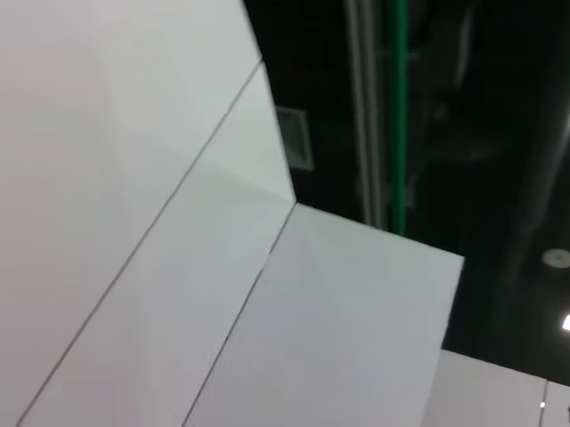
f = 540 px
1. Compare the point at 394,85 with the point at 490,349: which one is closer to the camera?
point at 394,85
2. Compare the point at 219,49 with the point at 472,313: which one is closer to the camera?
point at 219,49
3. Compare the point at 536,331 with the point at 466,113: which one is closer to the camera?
point at 466,113
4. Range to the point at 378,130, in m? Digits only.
2.60
